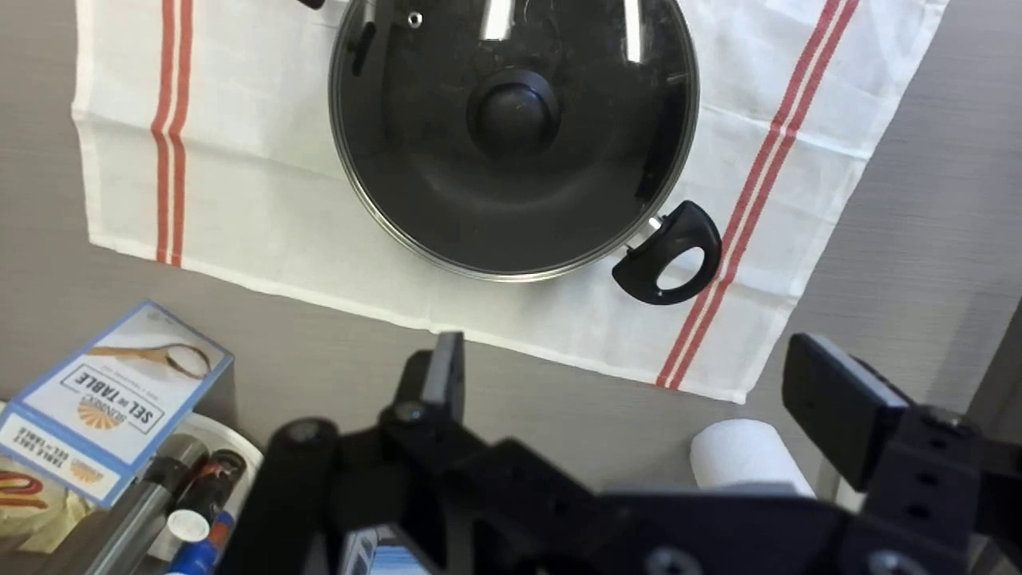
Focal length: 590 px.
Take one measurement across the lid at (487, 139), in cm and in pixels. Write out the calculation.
True span ≈ 24.7 cm
Edge pixels: (336, 139), (691, 139)
Span in pixels = 691 - 336 = 355 px
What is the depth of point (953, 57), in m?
0.461
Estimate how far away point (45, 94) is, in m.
0.497
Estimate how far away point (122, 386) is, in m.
0.488
